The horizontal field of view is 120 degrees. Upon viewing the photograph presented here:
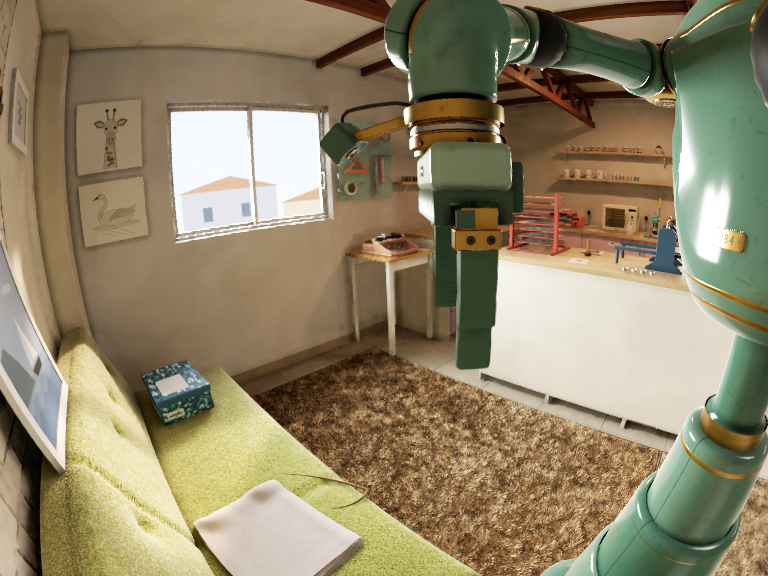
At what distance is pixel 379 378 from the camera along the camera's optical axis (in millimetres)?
2427

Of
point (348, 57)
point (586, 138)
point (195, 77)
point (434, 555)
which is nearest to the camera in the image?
point (434, 555)

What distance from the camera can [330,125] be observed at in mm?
2561

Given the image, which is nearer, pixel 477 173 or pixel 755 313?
pixel 477 173

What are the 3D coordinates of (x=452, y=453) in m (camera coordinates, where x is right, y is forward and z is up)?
(0.336, 1.649, -0.813)

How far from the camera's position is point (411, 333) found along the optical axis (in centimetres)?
318.3

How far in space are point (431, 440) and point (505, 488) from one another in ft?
1.591

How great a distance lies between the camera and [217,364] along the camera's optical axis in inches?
89.08

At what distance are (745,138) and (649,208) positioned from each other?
12.392 ft

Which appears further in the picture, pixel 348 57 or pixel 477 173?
pixel 348 57

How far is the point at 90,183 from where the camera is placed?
4.958ft

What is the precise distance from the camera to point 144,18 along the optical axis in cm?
120.7

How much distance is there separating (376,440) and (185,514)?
1087 millimetres

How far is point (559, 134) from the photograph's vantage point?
143.27 inches

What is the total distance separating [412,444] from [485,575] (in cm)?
81.9

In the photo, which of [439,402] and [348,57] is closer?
[439,402]

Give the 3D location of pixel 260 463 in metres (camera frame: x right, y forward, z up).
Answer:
(-0.429, 1.119, -0.609)

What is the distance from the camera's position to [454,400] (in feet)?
6.939

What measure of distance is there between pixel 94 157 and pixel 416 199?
8.763 ft

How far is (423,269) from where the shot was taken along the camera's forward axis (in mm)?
3008

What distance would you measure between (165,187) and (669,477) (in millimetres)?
2440

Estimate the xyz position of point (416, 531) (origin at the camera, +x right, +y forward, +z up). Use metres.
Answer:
(0.126, 1.196, -0.944)

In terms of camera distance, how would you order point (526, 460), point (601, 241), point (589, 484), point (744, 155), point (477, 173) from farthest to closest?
1. point (601, 241)
2. point (526, 460)
3. point (589, 484)
4. point (744, 155)
5. point (477, 173)
